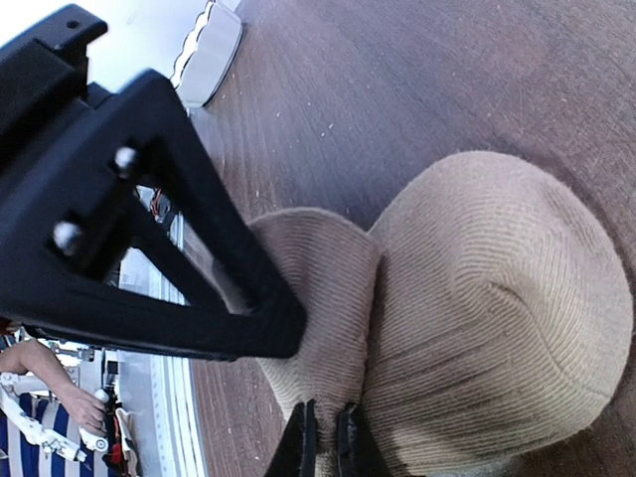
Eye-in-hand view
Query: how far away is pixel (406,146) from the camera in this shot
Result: 10.6 centimetres.
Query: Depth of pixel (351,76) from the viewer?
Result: 13.9 centimetres.
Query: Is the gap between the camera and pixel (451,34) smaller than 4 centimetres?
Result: No.
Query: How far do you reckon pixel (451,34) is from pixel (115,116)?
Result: 10.7 centimetres.
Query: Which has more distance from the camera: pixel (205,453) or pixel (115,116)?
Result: Pixel (205,453).
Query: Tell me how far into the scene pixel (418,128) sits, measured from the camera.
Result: 10.3 centimetres.
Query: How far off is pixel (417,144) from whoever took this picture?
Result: 10.3 centimetres.
